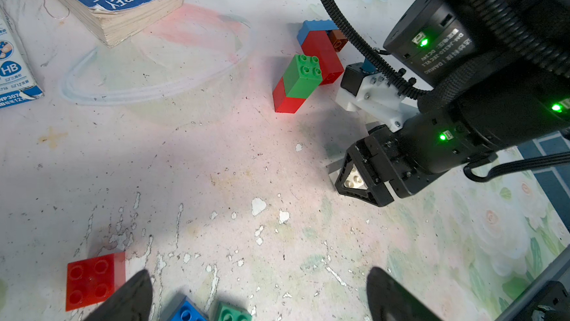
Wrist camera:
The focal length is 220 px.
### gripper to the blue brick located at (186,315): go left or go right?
Left.

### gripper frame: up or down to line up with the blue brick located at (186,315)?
In the gripper's own frame, the vertical direction toward the blue brick located at (186,315) is down.

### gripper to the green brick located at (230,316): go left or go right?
Left.

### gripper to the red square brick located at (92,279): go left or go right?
Left.

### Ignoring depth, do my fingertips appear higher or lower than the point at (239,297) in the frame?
The fingertips are higher in the frame.

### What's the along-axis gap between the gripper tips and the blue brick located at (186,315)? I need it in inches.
2.0 in ahead.

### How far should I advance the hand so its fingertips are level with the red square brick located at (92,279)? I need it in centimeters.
I'd say 4.7 cm.

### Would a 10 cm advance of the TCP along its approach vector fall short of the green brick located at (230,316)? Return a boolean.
false

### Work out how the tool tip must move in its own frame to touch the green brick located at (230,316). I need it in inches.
Shift 1.0 in to the left, 5.4 in down and 2.1 in forward.

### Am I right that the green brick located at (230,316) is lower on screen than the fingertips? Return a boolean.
True.

